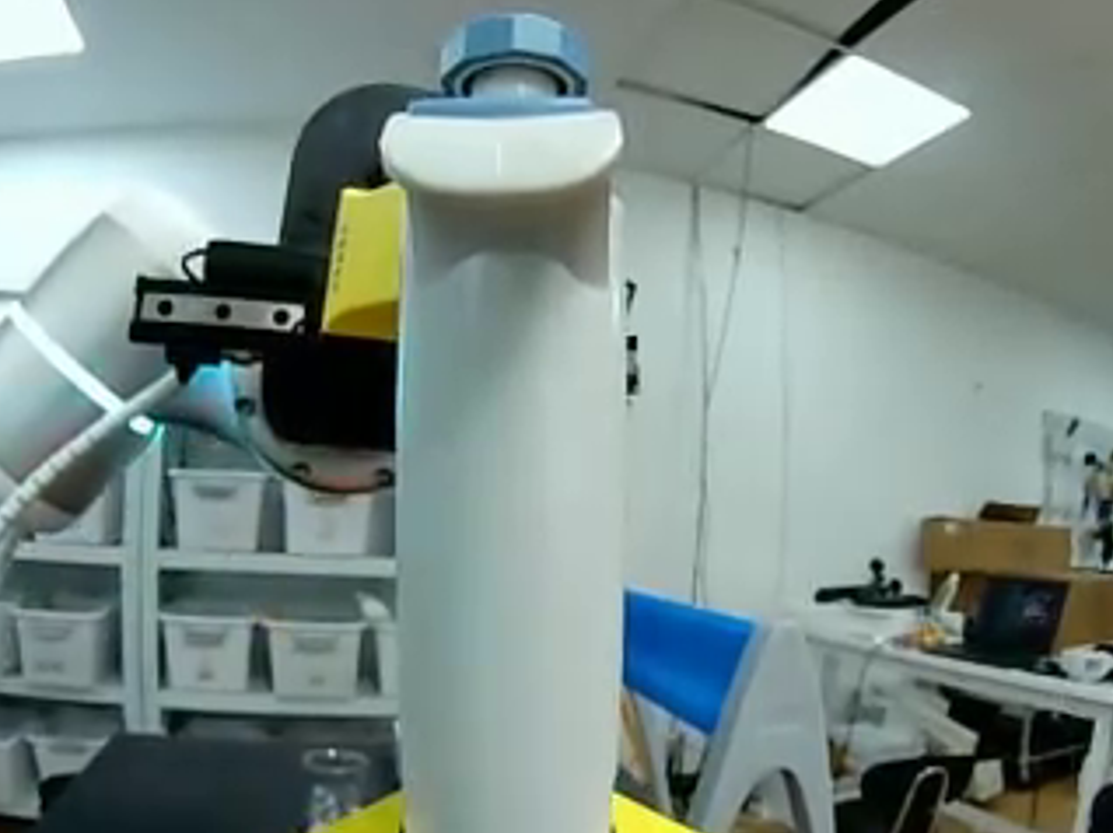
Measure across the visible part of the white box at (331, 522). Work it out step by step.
True span: about 24.9 cm
Endpoints: (285, 518), (369, 526)
Apparent span = sqrt((369 - 285)^2 + (526 - 518)^2) = 84 px
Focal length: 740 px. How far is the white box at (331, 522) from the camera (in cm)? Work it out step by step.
Distance = focal length * true span / apparent span = 740 * 24.9 / 84 = 219.4 cm
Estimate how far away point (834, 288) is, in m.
3.146
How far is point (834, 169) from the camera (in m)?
2.652
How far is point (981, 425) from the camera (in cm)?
338.4
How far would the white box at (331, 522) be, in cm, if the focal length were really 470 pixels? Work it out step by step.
Distance = focal length * true span / apparent span = 470 * 24.9 / 84 = 139.3 cm
